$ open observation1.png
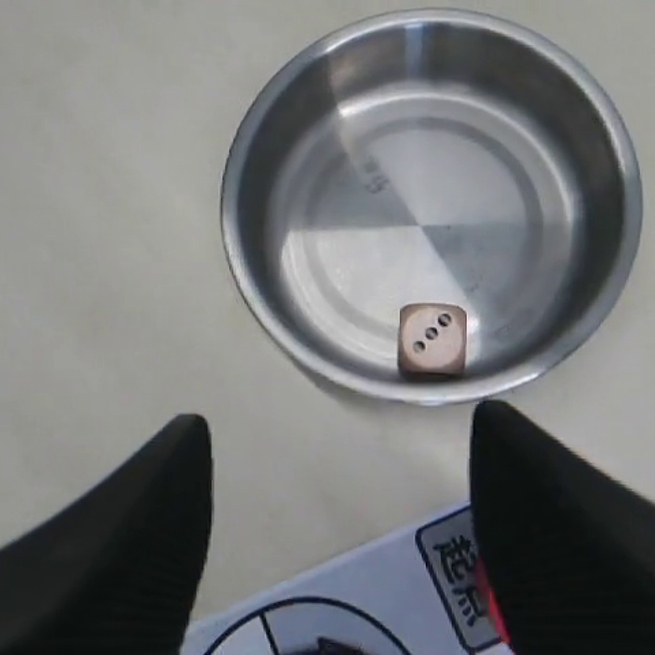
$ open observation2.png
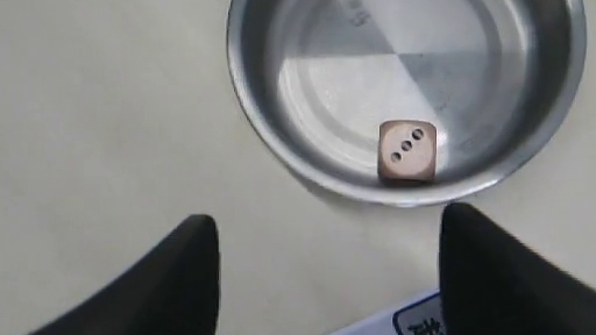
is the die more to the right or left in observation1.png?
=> Right.
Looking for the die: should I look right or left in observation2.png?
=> Right.
